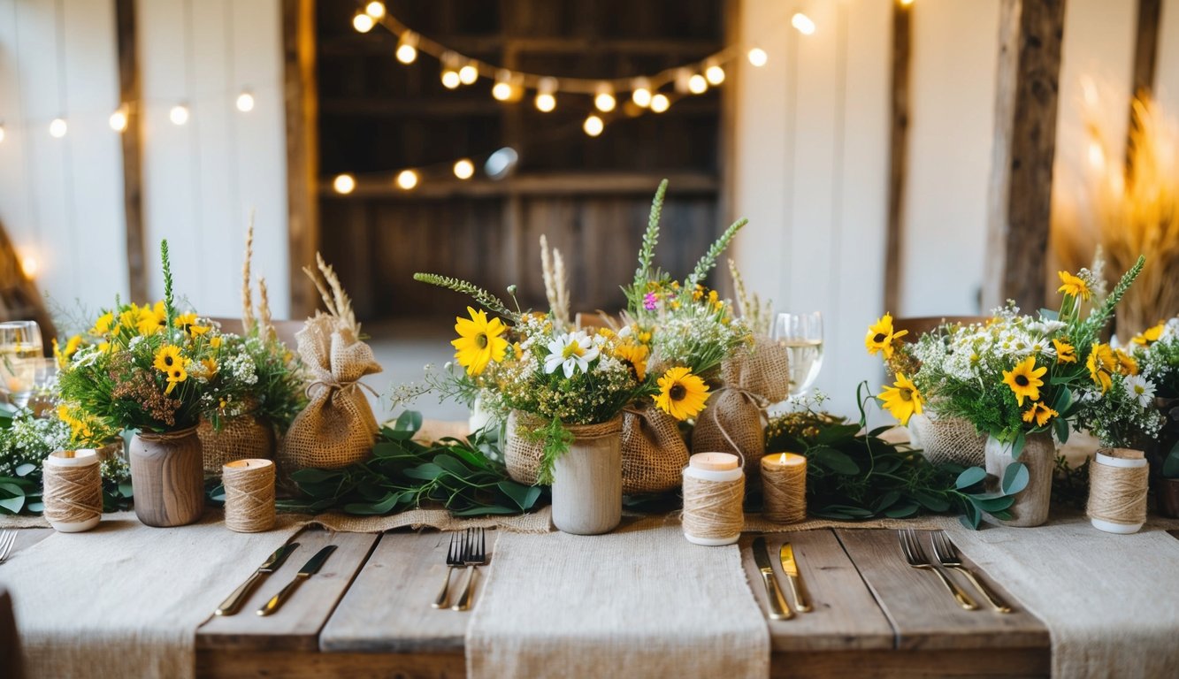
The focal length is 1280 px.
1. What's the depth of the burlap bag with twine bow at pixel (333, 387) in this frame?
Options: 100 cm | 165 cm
165 cm
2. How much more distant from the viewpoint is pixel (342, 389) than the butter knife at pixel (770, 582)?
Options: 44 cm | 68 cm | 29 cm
29 cm
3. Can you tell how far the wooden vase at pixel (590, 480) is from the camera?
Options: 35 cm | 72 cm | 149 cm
149 cm
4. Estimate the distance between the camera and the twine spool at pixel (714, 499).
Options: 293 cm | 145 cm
145 cm
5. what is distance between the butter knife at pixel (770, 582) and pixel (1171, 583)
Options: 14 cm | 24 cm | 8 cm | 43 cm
43 cm
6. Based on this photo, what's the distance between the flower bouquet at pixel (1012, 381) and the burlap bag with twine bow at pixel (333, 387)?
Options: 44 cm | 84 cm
84 cm
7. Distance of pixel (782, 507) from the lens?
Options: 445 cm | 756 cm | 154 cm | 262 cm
154 cm
